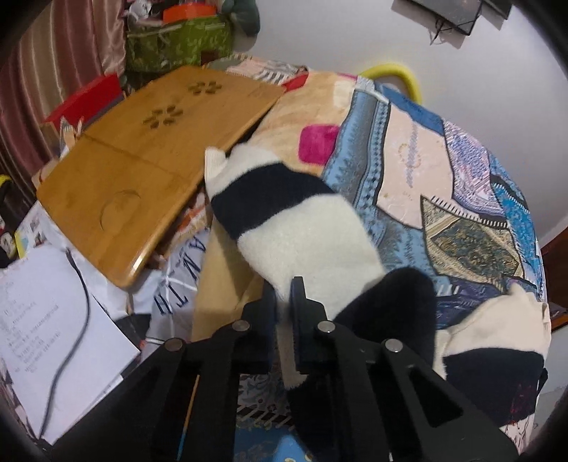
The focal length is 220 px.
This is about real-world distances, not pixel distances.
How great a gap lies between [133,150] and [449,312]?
47.1cm

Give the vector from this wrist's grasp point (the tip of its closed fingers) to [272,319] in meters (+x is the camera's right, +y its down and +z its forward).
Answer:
(-0.005, 0.004, -0.043)

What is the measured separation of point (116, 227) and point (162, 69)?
3.841ft

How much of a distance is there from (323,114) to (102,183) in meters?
0.38

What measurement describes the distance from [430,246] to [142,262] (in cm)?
37.7

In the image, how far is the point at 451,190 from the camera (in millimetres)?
328

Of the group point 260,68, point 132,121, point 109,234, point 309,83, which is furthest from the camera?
point 260,68

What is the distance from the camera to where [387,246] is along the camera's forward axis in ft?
0.75

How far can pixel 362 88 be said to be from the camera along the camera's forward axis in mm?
386

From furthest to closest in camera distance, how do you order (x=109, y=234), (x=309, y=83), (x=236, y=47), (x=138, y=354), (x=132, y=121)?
(x=236, y=47) > (x=309, y=83) > (x=132, y=121) > (x=109, y=234) > (x=138, y=354)

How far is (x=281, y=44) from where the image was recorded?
955mm

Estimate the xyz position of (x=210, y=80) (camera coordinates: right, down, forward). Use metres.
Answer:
(-0.179, -0.358, 0.416)

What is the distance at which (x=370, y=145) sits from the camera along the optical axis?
0.32m

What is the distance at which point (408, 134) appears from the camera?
1.190 feet

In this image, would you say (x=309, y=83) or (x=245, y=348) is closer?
(x=245, y=348)

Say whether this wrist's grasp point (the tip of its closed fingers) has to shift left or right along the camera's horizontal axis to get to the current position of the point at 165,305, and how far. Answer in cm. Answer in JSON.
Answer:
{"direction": "left", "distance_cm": 13.0}

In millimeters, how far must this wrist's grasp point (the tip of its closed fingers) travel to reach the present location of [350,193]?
185

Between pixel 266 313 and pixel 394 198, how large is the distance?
11.29 inches

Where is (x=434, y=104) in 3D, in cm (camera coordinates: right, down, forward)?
(87.6, -73.0, 89.7)

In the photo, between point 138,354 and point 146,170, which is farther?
point 146,170

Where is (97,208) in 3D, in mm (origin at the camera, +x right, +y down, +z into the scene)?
(-261, -29, 219)

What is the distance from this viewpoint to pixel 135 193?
0.24m

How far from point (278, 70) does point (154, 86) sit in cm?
37.9

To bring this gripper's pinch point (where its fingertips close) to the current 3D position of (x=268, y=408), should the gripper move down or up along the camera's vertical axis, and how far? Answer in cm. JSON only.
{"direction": "down", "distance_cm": 9.0}

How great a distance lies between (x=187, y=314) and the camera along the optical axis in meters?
0.20

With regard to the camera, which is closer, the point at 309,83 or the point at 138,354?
the point at 138,354

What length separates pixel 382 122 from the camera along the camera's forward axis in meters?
0.36
